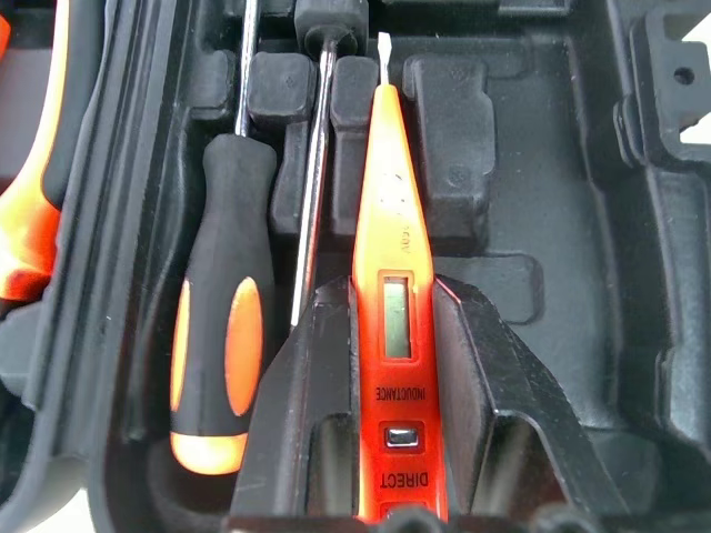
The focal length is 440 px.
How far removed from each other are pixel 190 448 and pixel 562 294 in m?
0.102

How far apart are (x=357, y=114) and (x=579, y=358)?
8.7 centimetres

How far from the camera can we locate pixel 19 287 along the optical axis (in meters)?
0.112

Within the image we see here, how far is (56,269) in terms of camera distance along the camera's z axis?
0.355 ft

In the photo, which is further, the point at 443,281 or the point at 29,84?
the point at 29,84

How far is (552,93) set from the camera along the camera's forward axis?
0.427 ft

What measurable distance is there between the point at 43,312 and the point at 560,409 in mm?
115

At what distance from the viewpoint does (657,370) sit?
9.9 centimetres

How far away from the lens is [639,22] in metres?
0.113

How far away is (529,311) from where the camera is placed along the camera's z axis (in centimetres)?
11.9

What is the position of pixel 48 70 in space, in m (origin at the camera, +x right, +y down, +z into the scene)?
(-0.092, -0.059, 0.131)

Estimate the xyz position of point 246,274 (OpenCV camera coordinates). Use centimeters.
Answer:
(-2.7, 0.2, 10.9)

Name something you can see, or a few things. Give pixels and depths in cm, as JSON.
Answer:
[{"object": "slim orange tester screwdriver", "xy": [390, 321], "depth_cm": 8.7}, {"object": "black-and-orange handled screwdriver", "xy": [220, 333], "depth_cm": 10.3}, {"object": "thin bare shaft", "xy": [314, 189], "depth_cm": 11.4}]

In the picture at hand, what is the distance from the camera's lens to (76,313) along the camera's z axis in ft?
0.344

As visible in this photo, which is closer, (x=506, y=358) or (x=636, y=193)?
(x=506, y=358)

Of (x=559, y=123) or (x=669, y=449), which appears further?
(x=559, y=123)

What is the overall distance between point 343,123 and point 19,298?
0.312ft

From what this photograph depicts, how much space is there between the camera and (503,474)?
6.3 cm
